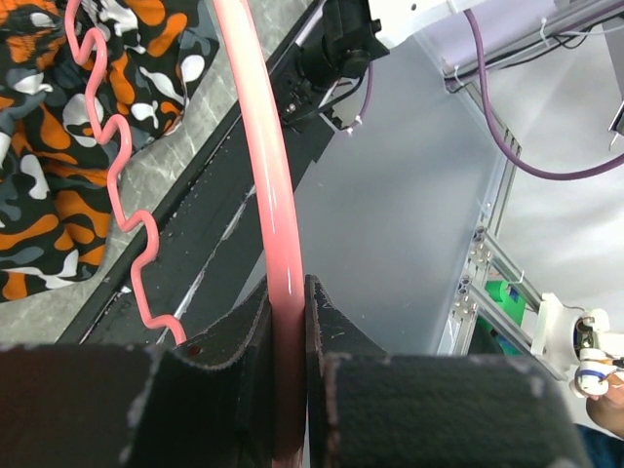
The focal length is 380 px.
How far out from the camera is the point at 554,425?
0.098 ft

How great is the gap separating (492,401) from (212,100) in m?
0.498

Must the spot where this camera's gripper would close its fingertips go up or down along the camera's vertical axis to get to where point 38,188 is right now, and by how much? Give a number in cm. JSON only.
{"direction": "up", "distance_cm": 5.6}

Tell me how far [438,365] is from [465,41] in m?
0.839

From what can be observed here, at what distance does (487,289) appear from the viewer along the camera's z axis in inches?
31.58

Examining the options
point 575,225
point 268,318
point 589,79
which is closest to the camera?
point 268,318

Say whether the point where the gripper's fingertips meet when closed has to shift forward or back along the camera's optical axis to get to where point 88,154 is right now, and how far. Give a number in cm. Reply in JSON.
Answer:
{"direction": "forward", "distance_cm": 19.9}

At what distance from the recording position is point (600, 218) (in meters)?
1.063

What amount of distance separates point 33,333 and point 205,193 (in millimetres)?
220

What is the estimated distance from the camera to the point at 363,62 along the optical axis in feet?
1.499

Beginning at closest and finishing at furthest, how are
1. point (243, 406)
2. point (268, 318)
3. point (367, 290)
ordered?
point (243, 406) → point (268, 318) → point (367, 290)

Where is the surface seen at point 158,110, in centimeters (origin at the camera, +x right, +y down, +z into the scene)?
(-15.2, -12.6, 37.9)

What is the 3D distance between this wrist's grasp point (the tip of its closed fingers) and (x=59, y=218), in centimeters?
27.3

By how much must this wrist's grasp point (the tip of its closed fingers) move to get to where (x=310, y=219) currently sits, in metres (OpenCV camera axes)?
(0.006, -0.041, 0.392)

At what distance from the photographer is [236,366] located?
0.196ft

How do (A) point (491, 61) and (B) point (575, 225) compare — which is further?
(B) point (575, 225)

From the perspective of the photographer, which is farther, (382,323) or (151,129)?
(382,323)

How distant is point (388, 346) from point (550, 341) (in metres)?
0.454

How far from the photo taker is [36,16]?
235 mm

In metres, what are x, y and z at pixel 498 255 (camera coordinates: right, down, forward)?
(0.404, 0.042, 0.816)

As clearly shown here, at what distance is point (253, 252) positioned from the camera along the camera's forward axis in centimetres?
48.3

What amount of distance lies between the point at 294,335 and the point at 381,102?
0.612 m

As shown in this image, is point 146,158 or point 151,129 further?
point 146,158

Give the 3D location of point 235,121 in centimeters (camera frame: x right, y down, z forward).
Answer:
(-9.7, -14.8, 49.0)

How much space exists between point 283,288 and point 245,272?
14.66 inches

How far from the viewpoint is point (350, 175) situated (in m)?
0.594

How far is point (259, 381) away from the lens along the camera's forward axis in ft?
0.265
